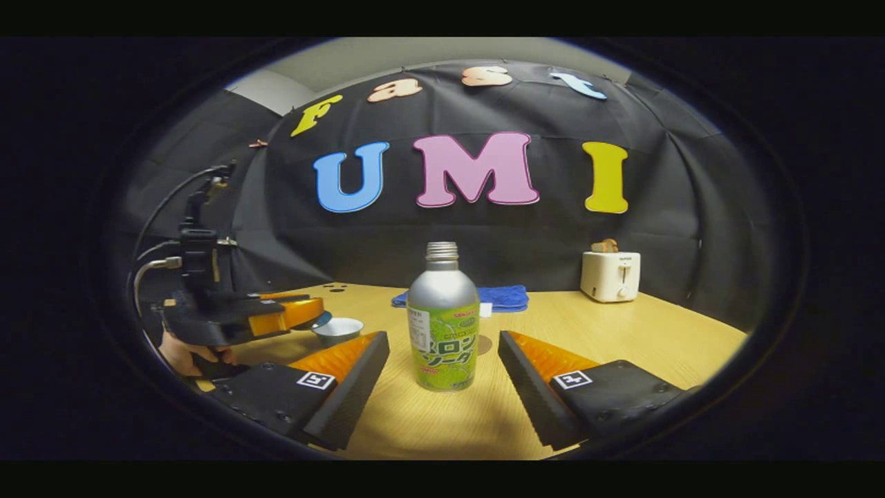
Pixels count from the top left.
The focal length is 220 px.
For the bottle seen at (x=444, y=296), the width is 5.9 cm.
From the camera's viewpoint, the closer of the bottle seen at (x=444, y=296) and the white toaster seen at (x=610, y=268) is the bottle.
